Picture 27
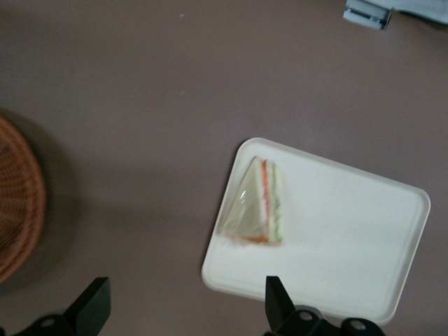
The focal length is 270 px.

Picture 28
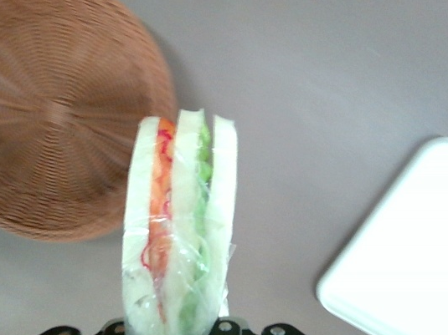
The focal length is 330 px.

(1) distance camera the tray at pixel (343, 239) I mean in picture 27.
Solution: 48.9 centimetres
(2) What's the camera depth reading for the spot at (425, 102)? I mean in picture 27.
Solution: 49.9 centimetres
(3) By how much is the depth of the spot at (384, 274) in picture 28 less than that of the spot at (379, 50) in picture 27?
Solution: 6.7 centimetres
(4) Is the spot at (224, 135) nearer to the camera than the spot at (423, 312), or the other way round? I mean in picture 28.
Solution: The spot at (224, 135)
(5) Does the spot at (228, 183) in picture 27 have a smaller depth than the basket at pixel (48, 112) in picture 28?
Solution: No
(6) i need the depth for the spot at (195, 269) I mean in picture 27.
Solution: 45.8 centimetres
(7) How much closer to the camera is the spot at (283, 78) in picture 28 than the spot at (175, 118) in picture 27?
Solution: 6.4 centimetres
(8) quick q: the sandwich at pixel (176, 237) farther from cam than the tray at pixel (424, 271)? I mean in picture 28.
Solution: No
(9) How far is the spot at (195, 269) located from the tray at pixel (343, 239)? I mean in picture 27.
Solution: 26.9 centimetres
